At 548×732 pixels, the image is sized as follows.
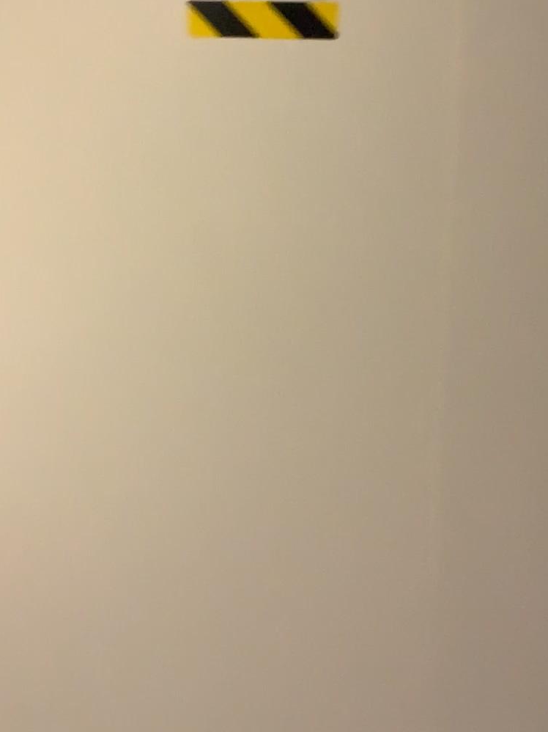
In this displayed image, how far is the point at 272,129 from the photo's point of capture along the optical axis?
158 cm

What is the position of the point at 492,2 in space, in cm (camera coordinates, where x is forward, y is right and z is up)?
(145, 28, 46)

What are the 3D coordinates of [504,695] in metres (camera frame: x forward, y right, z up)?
(1.77, 0.33, -0.47)

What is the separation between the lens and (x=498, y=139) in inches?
59.2

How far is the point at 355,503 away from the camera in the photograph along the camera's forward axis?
173 centimetres

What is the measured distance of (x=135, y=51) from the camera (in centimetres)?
158

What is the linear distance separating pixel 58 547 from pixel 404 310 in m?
0.68

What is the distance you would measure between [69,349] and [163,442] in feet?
0.65

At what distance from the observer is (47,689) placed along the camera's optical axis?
199 centimetres

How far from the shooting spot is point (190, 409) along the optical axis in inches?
68.9

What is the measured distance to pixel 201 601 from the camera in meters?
1.86

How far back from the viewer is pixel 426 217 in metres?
1.56

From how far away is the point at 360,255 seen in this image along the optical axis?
5.27 ft

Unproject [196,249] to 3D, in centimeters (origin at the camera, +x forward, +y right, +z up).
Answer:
(166, -11, 16)
